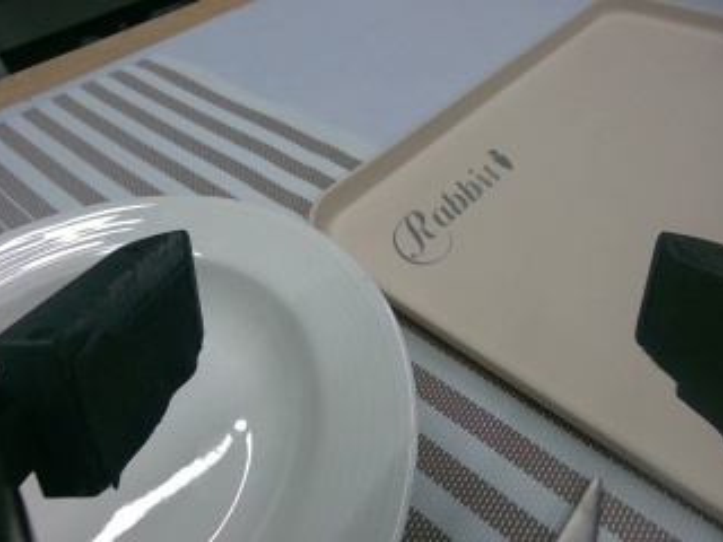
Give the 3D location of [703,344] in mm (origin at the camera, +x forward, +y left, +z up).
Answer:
(75, -54, -12)

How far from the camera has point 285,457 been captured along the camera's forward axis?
16.8 cm

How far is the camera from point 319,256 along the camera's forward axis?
19.9cm

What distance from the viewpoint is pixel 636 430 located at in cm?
17.2

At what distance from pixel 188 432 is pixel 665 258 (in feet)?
0.548

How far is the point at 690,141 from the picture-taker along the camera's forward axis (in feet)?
0.946

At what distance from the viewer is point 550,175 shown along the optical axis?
274 mm

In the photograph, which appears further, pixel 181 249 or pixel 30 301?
pixel 30 301

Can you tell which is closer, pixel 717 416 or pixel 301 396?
pixel 717 416

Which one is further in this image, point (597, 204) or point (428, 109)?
point (428, 109)

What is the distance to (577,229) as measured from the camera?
244 millimetres

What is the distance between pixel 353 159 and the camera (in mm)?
299

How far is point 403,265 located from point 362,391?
0.087 metres

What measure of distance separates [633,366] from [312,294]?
0.131 meters

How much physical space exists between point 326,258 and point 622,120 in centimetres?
23.1

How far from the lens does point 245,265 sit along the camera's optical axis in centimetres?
20.6

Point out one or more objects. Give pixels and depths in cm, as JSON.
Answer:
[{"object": "tray", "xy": [604, 170], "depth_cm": 27.3}, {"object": "plate", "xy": [290, 339], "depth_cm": 18.8}]

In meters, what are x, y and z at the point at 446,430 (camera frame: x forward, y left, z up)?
(0.183, -0.032, -0.060)
